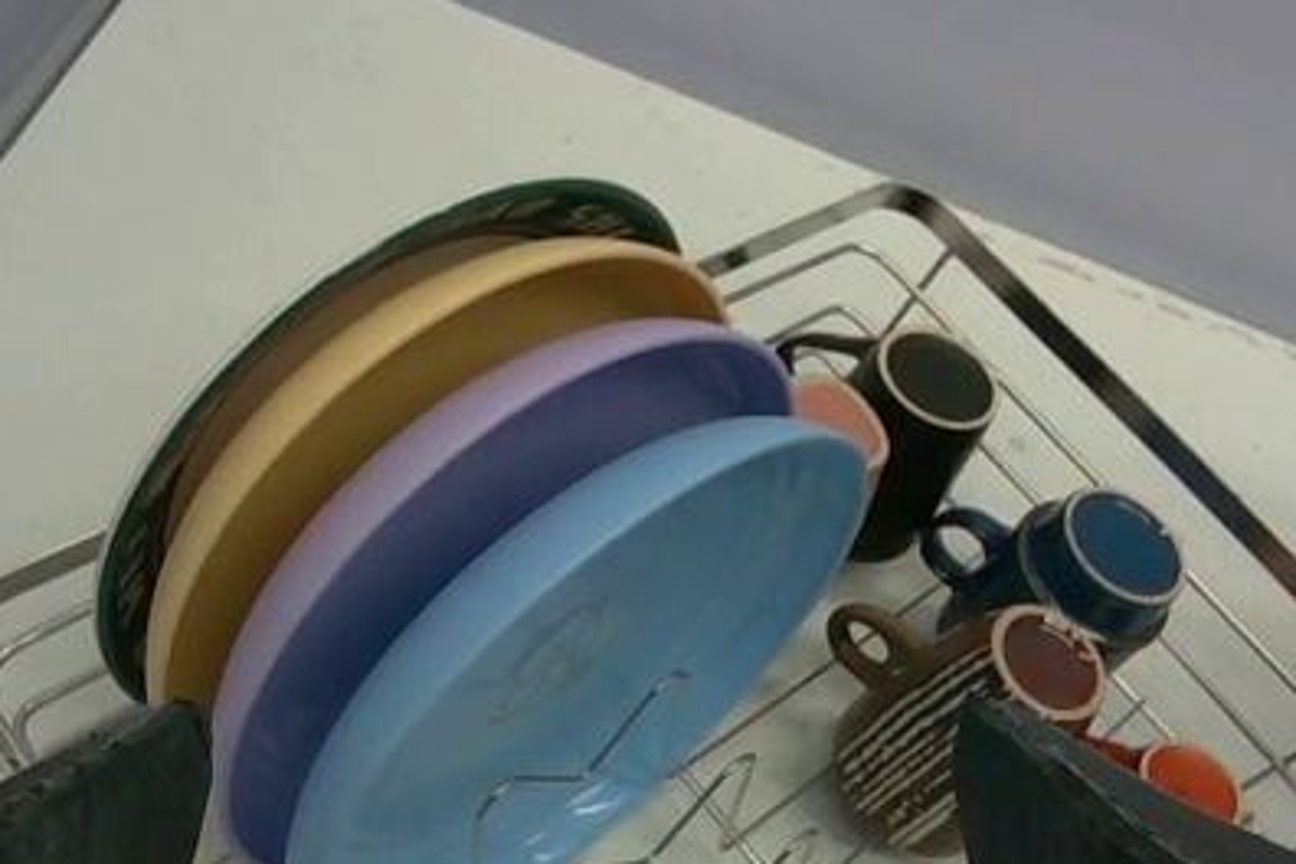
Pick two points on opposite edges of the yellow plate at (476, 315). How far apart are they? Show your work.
Physical size: about 14.5 cm
Opposite edges: (151, 610), (640, 243)
Size in pixels = sqrt((640 - 151)^2 + (610 - 243)^2) = 611 px
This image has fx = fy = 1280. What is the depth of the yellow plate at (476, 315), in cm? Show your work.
Distance = focal length * physical size / size in pixels = 1280 * 14.5 / 611 = 30.4 cm
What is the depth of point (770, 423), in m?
0.307
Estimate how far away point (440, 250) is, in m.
0.290
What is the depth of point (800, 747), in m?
0.492
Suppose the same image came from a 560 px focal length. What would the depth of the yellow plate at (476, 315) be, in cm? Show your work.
Distance = focal length * physical size / size in pixels = 560 * 14.5 / 611 = 13.3 cm
